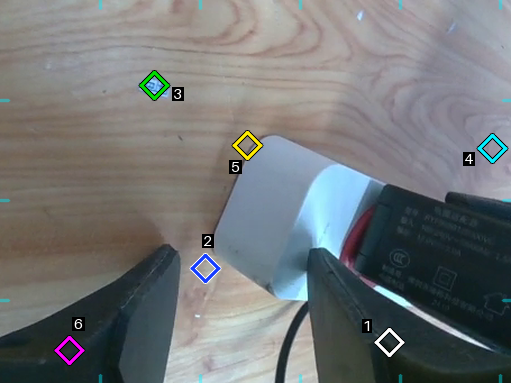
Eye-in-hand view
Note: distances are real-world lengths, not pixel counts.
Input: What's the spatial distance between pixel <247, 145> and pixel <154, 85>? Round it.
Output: 4 centimeters
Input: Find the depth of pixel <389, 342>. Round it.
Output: 8 centimeters
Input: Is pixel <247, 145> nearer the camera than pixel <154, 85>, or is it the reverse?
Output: pixel <154, 85>
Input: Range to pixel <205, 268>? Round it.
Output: 16 centimeters
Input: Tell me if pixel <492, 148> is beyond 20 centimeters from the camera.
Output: yep
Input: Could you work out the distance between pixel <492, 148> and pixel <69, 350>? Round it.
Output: 28 centimeters
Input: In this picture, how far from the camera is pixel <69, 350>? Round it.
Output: 7 centimeters
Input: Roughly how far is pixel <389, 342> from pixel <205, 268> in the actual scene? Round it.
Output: 10 centimeters
